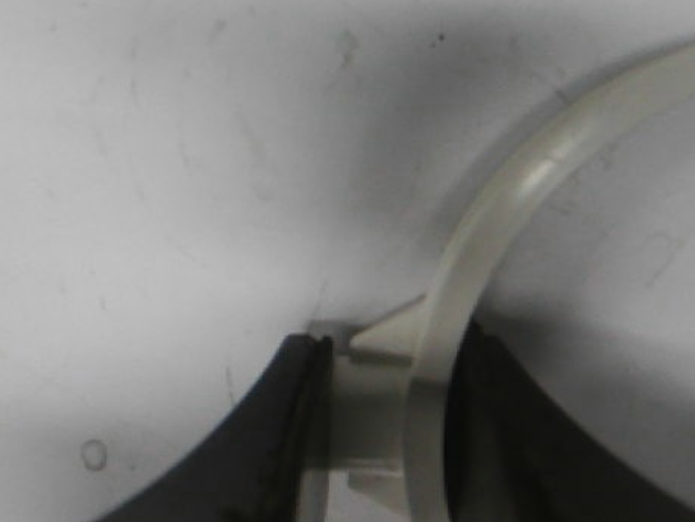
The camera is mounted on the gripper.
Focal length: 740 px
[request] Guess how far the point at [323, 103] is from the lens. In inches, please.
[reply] 4.8 inches.
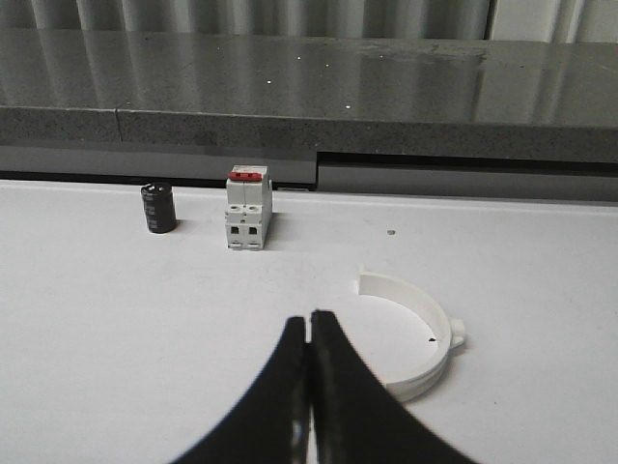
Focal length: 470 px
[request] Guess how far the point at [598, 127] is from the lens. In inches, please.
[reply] 20.1 inches.
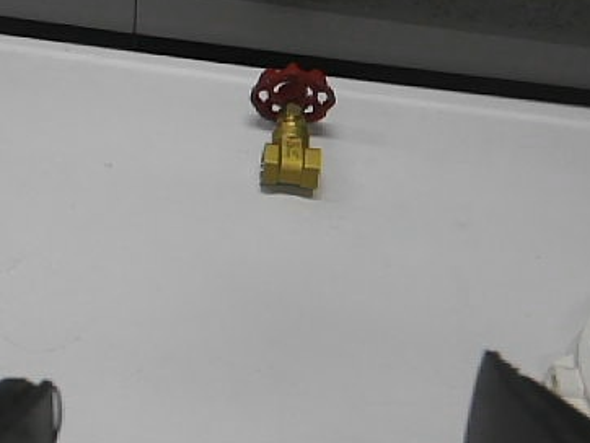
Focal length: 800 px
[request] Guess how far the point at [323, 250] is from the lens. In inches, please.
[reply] 17.7 inches.
